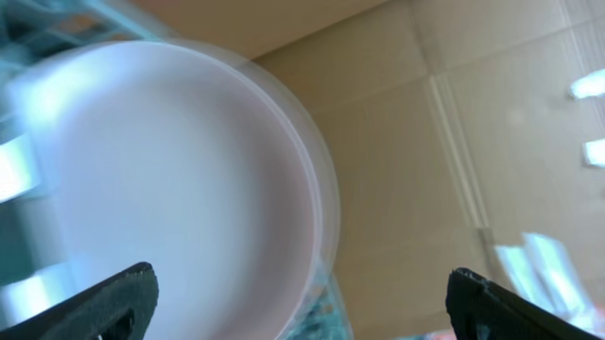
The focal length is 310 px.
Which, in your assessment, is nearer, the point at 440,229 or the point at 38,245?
the point at 38,245

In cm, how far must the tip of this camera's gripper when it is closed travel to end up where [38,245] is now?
20.0

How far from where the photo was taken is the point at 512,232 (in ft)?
2.222

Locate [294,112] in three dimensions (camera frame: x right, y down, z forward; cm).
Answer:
(-2.4, -15.0, 79.0)

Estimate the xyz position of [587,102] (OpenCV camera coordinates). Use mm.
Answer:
(593, -144, 636)

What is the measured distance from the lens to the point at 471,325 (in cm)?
8.3

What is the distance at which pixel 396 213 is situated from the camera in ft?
2.416

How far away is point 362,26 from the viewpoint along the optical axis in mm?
740

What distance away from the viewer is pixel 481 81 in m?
0.682

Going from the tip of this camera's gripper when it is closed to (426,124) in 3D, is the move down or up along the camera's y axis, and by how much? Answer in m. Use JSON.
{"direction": "up", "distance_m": 0.143}

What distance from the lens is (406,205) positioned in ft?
2.394

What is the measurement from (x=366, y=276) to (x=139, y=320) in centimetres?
73.5

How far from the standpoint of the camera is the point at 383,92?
2.406 feet

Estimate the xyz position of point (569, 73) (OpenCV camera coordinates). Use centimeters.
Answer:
(56.1, -20.7, 64.1)

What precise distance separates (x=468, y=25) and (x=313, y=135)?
1.408 feet

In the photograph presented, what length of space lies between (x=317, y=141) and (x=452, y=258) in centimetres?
42.3

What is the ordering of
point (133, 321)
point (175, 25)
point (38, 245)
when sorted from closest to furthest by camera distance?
point (133, 321), point (38, 245), point (175, 25)

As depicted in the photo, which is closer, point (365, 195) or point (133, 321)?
point (133, 321)

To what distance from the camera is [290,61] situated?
0.786 metres

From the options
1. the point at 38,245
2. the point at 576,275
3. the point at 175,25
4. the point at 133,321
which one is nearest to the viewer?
the point at 133,321

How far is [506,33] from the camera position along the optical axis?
0.665 metres

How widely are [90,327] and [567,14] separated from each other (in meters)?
0.903

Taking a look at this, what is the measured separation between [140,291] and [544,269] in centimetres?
83.4

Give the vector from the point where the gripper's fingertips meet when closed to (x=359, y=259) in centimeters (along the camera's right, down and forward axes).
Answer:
(13.9, 18.5, 66.6)

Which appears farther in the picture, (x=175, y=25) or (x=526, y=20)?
(x=526, y=20)

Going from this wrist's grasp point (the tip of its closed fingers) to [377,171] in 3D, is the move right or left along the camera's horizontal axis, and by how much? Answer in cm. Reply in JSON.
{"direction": "right", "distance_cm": 18.0}

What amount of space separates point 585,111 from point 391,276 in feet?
1.791
